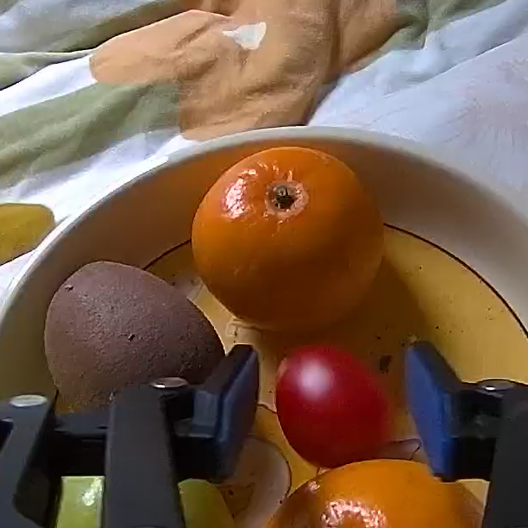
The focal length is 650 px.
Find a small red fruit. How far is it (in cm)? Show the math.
Pixel: (332, 405)
Edges: (278, 417), (384, 392)
Span in pixels = sqrt((384 - 278)^2 + (417 - 392)^2) = 109 px
Actual span ≈ 3.1 cm
Depth = focal length * actual span / span in pixels = 650 * 3.1 / 109 = 18.5 cm
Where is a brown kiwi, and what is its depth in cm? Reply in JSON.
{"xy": [125, 332], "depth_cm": 17.5}
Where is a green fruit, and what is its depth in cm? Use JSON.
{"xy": [82, 509], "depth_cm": 12.8}
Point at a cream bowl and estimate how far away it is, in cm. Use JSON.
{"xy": [518, 203], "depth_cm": 20.3}
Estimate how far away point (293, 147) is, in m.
0.207
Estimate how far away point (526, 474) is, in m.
0.077
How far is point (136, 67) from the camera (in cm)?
53.9
